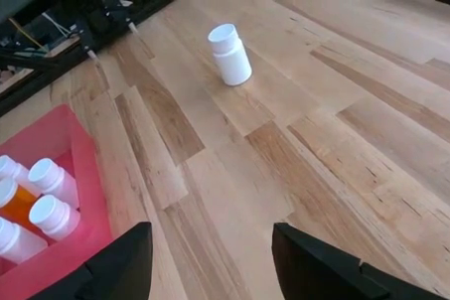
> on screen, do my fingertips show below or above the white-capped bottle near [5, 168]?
In the image, the fingertips are below the white-capped bottle near [5, 168].
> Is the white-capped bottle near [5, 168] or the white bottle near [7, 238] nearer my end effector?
The white bottle is closer.
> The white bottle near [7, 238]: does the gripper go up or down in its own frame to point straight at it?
For pointing at the white bottle near [7, 238], the required vertical shift in the end effector's frame is down.
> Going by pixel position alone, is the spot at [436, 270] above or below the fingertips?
In the picture, the spot at [436, 270] is below the fingertips.
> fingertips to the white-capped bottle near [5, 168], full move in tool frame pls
Move the gripper 0.249 m to the left, 0.081 m down and 0.308 m forward.
